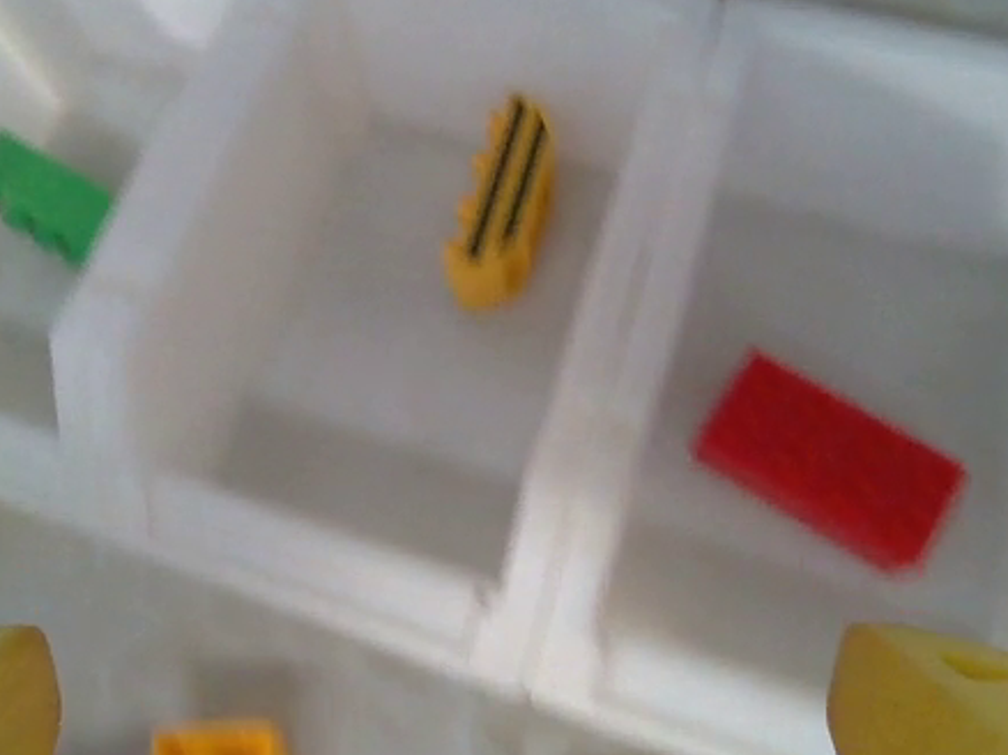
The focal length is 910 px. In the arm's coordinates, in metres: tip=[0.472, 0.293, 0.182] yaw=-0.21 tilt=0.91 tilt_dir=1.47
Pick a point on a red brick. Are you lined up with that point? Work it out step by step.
Red brick: at (834, 459)
Where the gripper would land if it went straight down: (529, 731)
Gap right in the image ≈ 0.085 m
Gap up in the image ≈ 0.064 m
Image right, in the arm's axes = (cos(yaw), sin(yaw)) = (cos(-0.21), sin(-0.21)) = (0.978, -0.208)
Image up, in the arm's axes = (-sin(yaw), cos(yaw)) = (0.208, 0.978)
Move = gap right * image right + gap up * image up = 0.085 * (0.978, -0.208) + 0.064 * (0.208, 0.978) = (0.096, 0.045) m
New position = tip + move = (0.472, 0.293) + (0.096, 0.045) = (0.568, 0.338) m
Length of the move = sqrt(0.096^2 + 0.045^2) = 0.106 m
Lined up (within 0.02 m)? 0.106 >= 0.02, so no
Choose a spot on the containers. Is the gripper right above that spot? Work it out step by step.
Containers: at (314, 562)
Where the gripper would land if it went straight down: (529, 731)
Gap right in the image ≈ -0.050 m
Gap up in the image ≈ 0.038 m
Image right, in the arm's axes = (cos(yaw), sin(yaw)) = (cos(-0.21), sin(-0.21)) = (0.978, -0.208)
Image up, in the arm's axes = (-sin(yaw), cos(yaw)) = (0.208, 0.978)
Move = gap right * image right + gap up * image up = -0.050 * (0.978, -0.208) + 0.038 * (0.208, 0.978) = (-0.041, 0.048) m
New position = tip + move = (0.472, 0.293) + (-0.041, 0.048) = (0.431, 0.341) m
Length of the move = sqrt((-0.041)^2 + 0.048^2) = 0.063 m
Lined up (within 0.02 m)? 0.063 >= 0.02, so no
